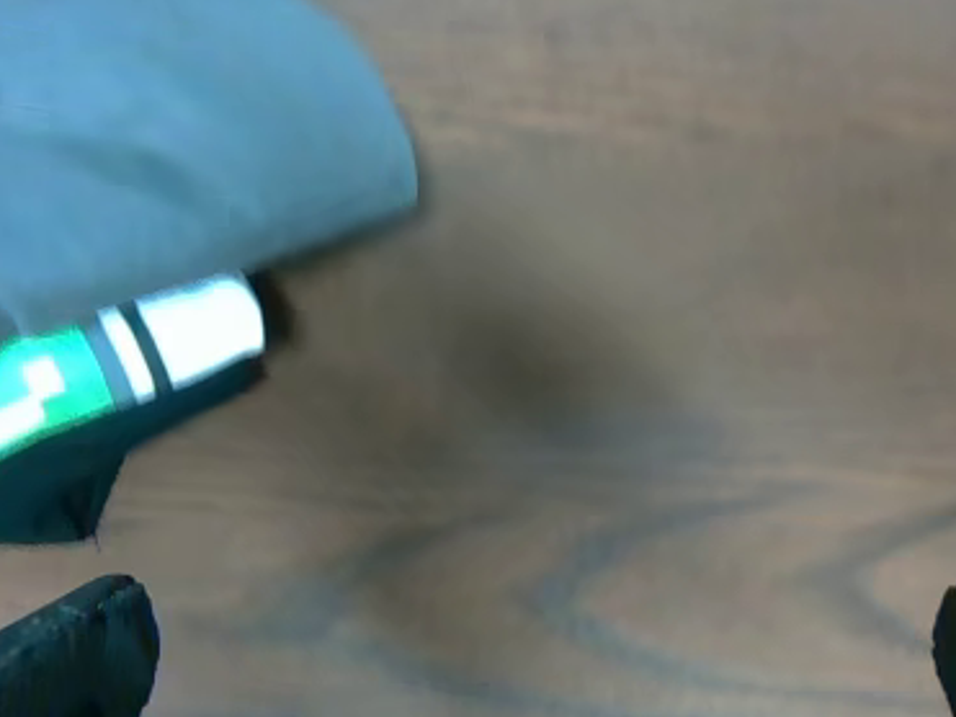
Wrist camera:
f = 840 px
need to line the fingers up with the grey cloth located at (55, 122), which way, left or right?
Answer:
left
In the direction the gripper is pointing, how far off is the grey cloth located at (55, 122)?
Answer:
18.8 cm
